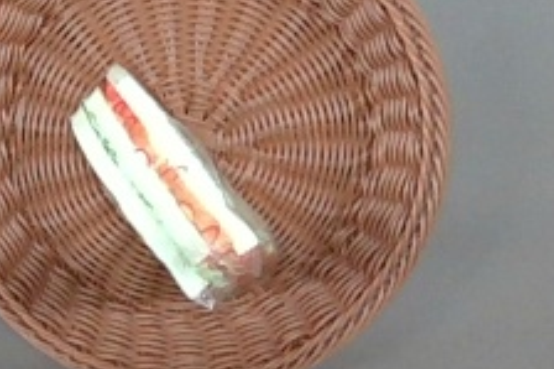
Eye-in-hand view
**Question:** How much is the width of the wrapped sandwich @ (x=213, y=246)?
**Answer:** Approximately 5.3cm.

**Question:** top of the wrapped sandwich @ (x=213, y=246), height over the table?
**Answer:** It reaches 12.6cm.

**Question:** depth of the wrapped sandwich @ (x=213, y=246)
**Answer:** Maybe 48.9cm.

